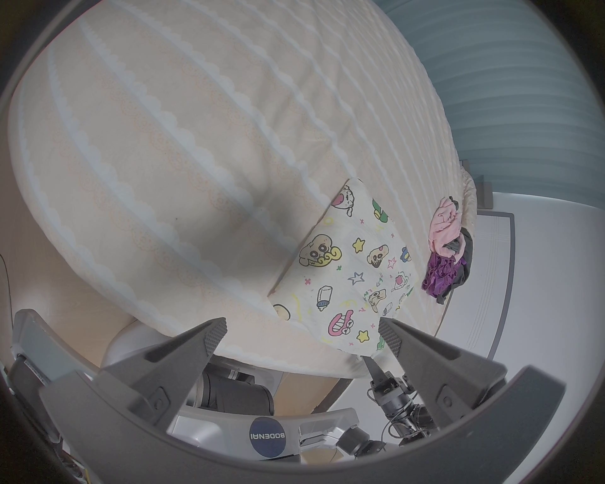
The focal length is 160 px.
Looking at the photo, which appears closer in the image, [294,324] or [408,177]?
[294,324]

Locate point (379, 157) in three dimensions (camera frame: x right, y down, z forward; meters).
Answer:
(0.150, -0.164, 0.275)

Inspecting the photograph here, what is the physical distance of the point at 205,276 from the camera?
0.492 ft

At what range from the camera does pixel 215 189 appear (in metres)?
0.15

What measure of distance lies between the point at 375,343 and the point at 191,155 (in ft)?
1.25

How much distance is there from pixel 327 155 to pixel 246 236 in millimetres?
155

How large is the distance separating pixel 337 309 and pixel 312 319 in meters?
0.04

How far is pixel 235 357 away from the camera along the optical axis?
184 mm

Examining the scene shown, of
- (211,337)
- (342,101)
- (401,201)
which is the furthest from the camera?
(401,201)

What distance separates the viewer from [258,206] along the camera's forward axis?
0.563ft

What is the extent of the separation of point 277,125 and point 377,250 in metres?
0.22

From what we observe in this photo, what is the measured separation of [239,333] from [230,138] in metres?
0.22

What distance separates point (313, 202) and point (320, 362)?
0.28 meters

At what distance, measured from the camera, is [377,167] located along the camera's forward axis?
27.4cm

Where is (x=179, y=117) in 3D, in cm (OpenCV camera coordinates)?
(-12.3, -12.5, 11.4)

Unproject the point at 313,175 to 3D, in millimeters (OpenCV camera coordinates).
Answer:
(15, -86, 203)

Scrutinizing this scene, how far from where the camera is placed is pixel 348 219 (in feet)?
0.66

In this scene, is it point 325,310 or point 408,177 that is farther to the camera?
point 408,177

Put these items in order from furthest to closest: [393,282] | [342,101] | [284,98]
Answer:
[393,282] > [342,101] > [284,98]

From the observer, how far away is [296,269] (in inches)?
7.41

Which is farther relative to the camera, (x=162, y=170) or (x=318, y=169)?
(x=318, y=169)

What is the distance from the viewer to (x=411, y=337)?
6.0 centimetres

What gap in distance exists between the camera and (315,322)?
0.20 meters
